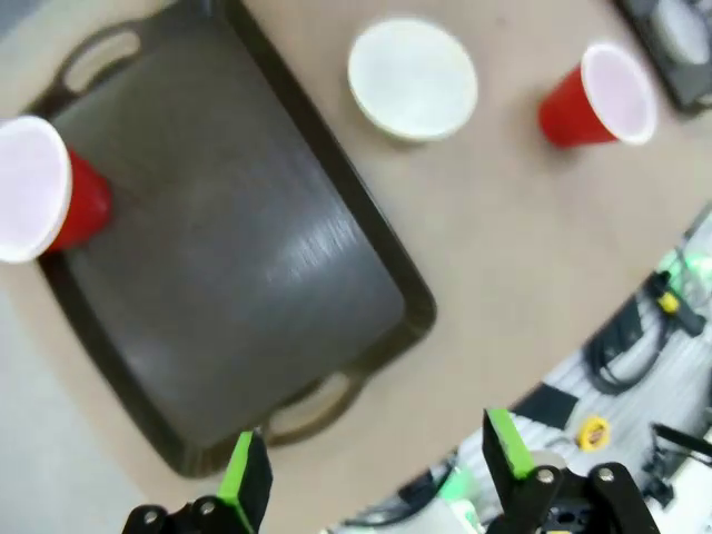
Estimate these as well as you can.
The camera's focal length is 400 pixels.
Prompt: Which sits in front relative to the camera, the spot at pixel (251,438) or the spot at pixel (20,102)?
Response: Looks like the spot at pixel (251,438).

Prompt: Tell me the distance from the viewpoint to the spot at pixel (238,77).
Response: The spot at pixel (238,77) sits about 312 millimetres away.

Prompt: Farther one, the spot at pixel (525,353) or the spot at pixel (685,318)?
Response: The spot at pixel (685,318) is more distant.

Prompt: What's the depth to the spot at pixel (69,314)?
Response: The spot at pixel (69,314) sits about 295 millimetres away.

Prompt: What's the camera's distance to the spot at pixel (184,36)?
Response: Around 297 millimetres.

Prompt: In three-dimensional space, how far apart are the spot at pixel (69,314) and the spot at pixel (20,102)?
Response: ~211 millimetres

